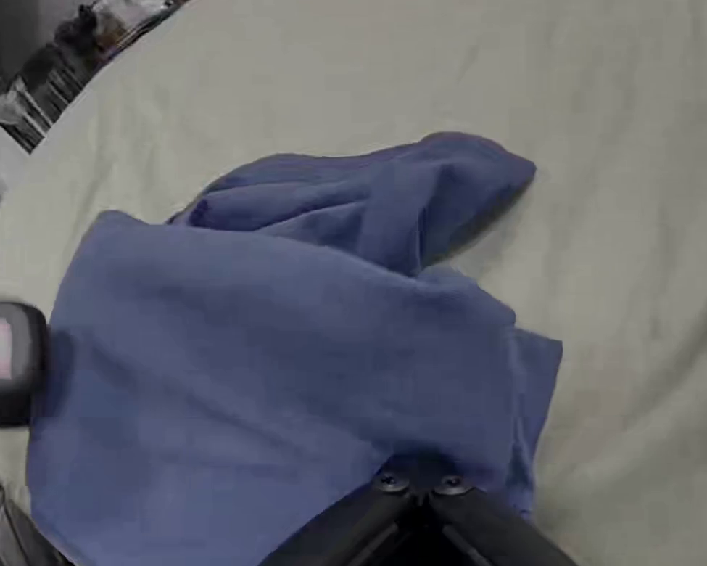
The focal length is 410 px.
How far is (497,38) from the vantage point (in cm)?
19.8

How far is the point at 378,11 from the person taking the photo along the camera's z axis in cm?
28.4

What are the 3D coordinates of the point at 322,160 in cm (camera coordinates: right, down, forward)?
(-1.7, -6.1, 20.1)

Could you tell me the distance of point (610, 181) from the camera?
0.415 ft

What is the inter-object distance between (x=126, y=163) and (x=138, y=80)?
0.316 meters

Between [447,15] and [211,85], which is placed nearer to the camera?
[447,15]

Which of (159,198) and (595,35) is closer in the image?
(595,35)

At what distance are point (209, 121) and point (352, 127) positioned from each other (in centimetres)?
15.6

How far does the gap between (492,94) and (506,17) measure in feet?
0.274

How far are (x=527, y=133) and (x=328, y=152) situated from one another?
0.332ft

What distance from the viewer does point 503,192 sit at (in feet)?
0.546

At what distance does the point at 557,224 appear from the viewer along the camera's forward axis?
13.2 cm

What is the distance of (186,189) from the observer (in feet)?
0.860

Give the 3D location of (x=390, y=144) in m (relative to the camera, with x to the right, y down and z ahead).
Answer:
(0.016, -0.066, 0.189)

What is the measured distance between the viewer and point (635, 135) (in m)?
0.129

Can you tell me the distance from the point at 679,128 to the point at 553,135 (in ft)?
0.181

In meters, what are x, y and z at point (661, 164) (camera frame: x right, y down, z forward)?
(0.113, -0.045, 0.120)

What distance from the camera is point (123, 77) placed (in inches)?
26.13

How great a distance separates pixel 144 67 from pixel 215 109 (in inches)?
17.39

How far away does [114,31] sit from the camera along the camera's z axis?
12.287ft

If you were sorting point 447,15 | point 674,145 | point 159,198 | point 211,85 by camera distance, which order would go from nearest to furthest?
point 674,145 < point 447,15 < point 159,198 < point 211,85

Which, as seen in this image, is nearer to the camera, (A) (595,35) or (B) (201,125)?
(A) (595,35)

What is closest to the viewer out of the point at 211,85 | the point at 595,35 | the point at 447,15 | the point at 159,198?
the point at 595,35
